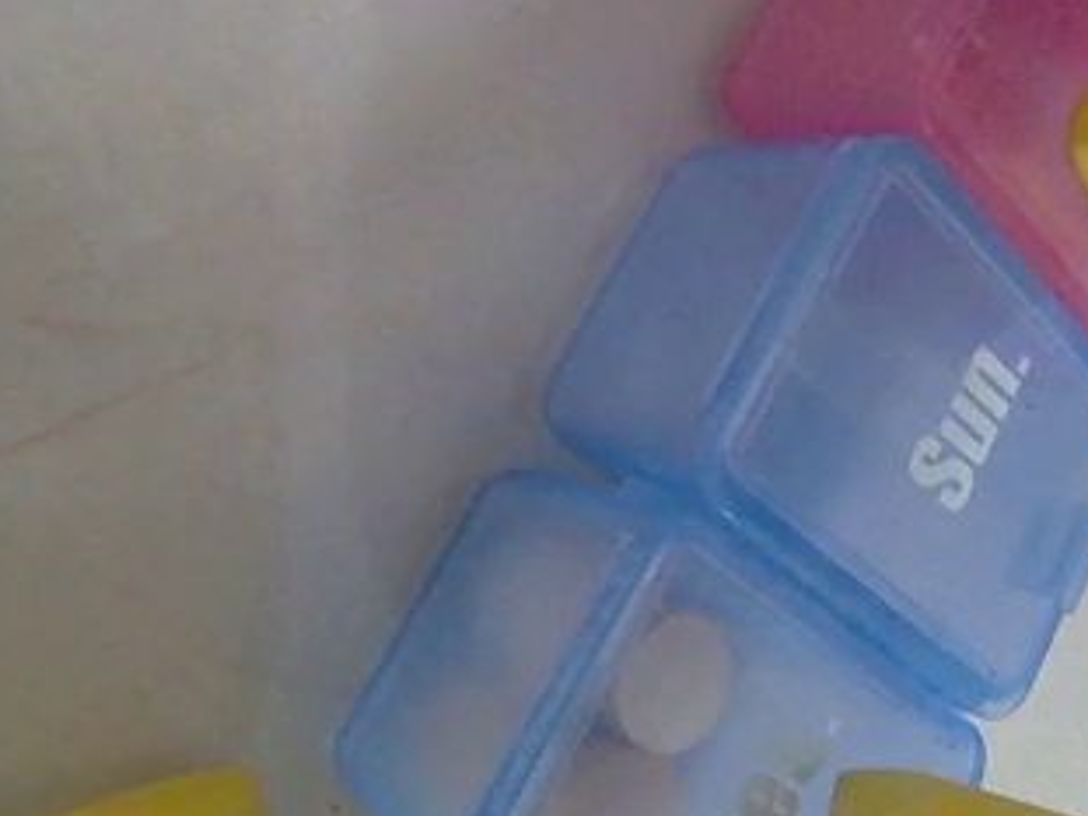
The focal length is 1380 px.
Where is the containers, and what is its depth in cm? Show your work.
Position in the image: (872, 369)
Edges: (773, 547), (985, 222)
Span in the image = sqrt((985 - 773)^2 + (547 - 222)^2) = 388 px
Real span: about 2.6 cm
Distance = focal length * real span / span in the image = 1380 * 2.6 / 388 = 9.2 cm
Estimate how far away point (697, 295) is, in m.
0.093
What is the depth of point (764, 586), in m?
0.090
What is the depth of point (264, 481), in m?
0.094
